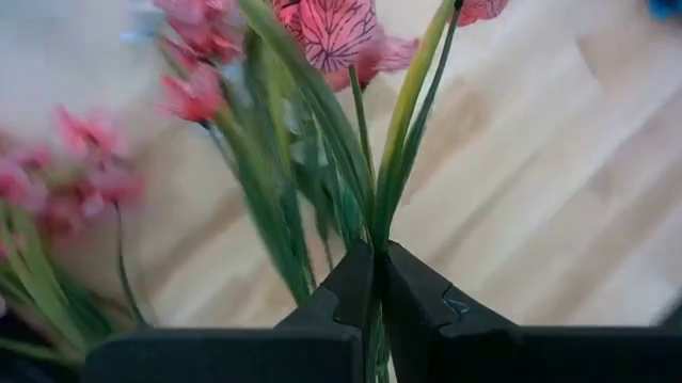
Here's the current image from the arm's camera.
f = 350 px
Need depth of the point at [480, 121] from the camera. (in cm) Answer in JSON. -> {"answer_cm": 25.9}
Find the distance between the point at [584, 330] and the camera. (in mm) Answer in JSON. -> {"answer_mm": 35}
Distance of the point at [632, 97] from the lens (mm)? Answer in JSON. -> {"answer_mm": 279}
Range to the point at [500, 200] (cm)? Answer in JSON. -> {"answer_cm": 26.4}
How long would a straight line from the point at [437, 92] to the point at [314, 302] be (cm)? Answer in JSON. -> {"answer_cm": 22.1}
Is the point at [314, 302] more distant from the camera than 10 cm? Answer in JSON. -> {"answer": false}
